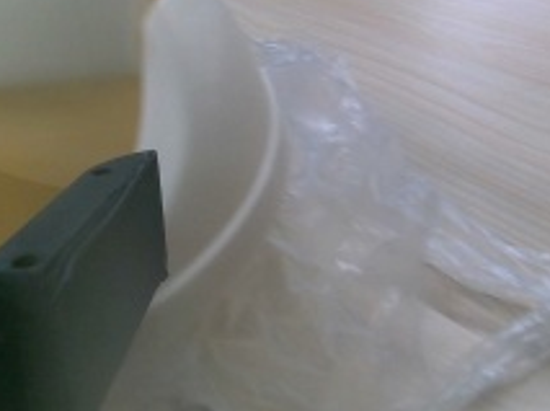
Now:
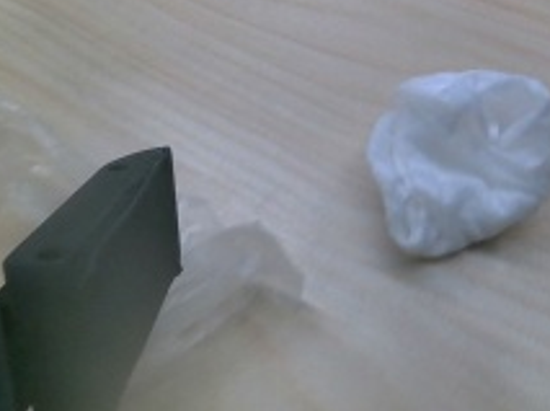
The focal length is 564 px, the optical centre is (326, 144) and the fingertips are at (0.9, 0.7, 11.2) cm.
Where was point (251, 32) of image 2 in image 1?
[537, 154]
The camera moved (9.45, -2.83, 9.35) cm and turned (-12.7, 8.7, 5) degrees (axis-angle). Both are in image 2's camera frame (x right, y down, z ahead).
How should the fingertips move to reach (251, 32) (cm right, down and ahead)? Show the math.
In image 1: (537, 154)
Lens distortion: small
With the camera's turn undone = (537, 154) rotated by (12.7, -8.7, -5) degrees = (442, 15)
Shift in x = 442 − 251 = 191 px
Pixels from centre = 442 − 326 = 116 px
Depth = (focal length × move right − pixels from centre × move ahead) / shift = (564 × 9.45 − 116 × 9.35) / 191 = (5329.8 − 1084.6) / 191 = 4245.2 / 191 = 22.2 cm
Right of the camera = (x − centre x) × depth / focal length = (251 − 326) × 22.2 / 564 = -3.0 cm
Down from the camera = (y − centre y) × depth / focal length = (32 − 144) × 22.2 / 564 = -4.4 cm
Offset = (right, down, depth) − fingertips = (-3.0, -4.4, 22.2) − (0.9, 0.7, 11.2) = (-3.9, -5.1, 11.0) cm
Between the fingers? no
